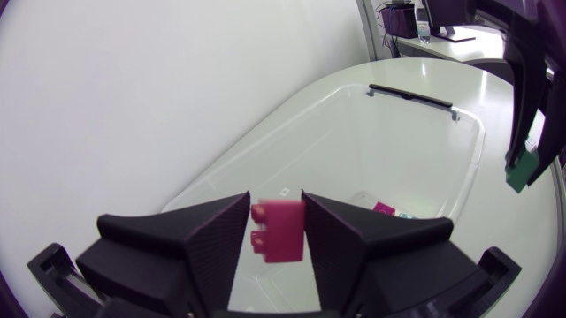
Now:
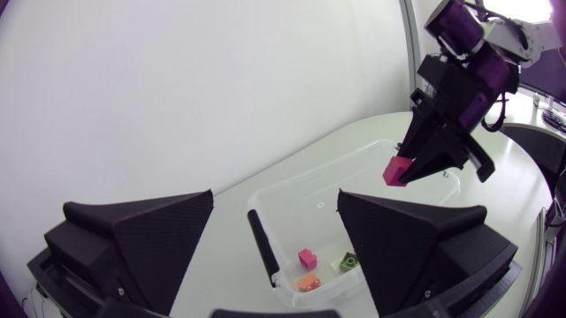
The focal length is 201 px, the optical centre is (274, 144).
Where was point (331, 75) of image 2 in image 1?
[272, 37]
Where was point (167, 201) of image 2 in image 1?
on the gripper
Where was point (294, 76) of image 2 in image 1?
[226, 45]
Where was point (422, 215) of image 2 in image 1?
on the gripper
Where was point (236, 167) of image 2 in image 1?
[182, 167]
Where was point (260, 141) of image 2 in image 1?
[202, 130]
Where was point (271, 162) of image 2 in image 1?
[222, 151]
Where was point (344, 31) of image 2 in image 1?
out of view
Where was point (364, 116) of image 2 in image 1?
[321, 76]
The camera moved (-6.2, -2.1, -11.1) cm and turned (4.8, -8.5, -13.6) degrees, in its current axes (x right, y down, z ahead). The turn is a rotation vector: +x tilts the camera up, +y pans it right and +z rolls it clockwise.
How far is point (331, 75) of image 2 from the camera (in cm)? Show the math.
Same point in image 1: (272, 37)
Lens distortion: too large to triangulate
Depth by eye: about 75.8 cm
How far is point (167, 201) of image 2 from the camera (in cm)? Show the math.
Same point in image 1: it moves with the camera, so can't triangulate
Depth by eye: about 6.7 cm
